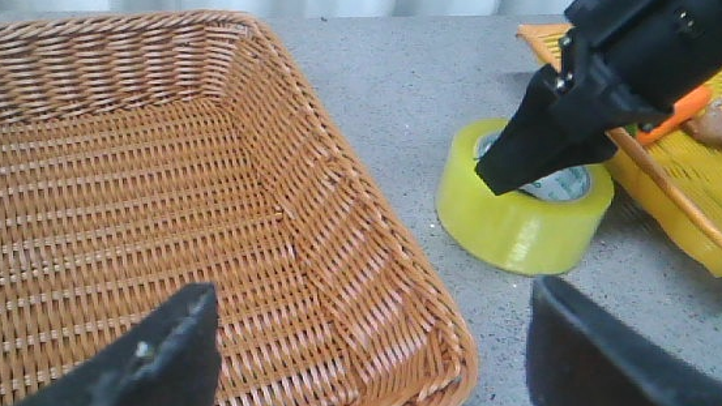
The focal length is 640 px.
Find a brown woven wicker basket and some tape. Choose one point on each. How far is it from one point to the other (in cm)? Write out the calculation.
Brown woven wicker basket: at (140, 156), depth ≈ 42.3 cm
Tape: at (537, 230), depth ≈ 39.9 cm
Offset in the image plane ≈ 25.8 cm
Depth offset = 42.3 - 39.9 = 2.4 cm
Total distance = √(offset in the image plane² + depth offset²) = √(25.8² + 2.4²) = 25.9 cm
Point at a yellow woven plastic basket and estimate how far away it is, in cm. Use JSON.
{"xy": [717, 205], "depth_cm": 50.6}
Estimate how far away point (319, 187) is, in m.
0.380
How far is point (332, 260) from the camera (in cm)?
35.9
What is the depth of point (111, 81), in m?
0.452
